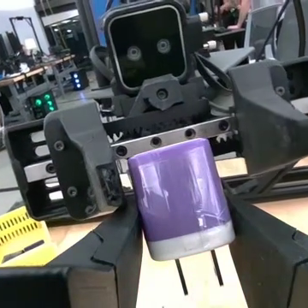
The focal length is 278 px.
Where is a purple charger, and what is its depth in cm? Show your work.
Pixel: (181, 201)
Endpoints: (167, 146), (194, 253)
Apparent span = sqrt((194 - 167)^2 + (253 - 146)^2) = 110 px
Real span: about 3.5 cm
Depth = focal length * real span / apparent span = 278 * 3.5 / 110 = 8.8 cm
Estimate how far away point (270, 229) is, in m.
0.07
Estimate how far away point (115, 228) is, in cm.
7.7
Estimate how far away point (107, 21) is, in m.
0.16
